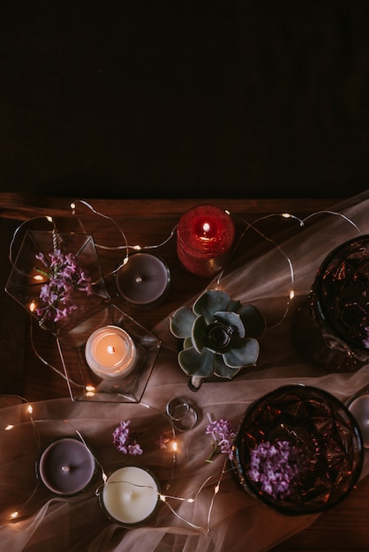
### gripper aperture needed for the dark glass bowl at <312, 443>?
Close to 8.5 centimetres.

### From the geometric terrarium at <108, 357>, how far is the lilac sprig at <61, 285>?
Around 6.2 centimetres, point to point.

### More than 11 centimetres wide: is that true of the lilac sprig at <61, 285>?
No

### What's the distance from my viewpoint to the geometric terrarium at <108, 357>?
Roughly 60.8 centimetres from the viewpoint.

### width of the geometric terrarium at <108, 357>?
It's about 7.3 centimetres across.

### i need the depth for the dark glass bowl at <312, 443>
About 56.5 centimetres.

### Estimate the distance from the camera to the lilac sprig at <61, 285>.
Close to 60.9 centimetres.

